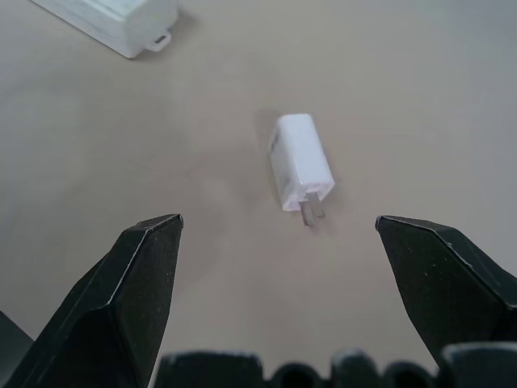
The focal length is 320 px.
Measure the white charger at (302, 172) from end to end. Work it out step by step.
True size ≈ 7.0 cm
Edge pixels: (288, 115), (314, 220)
Size in pixels = sqrt((314 - 288)^2 + (220 - 115)^2) = 108 px
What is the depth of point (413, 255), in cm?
8.3
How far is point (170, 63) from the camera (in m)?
0.24
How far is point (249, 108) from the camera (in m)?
0.24
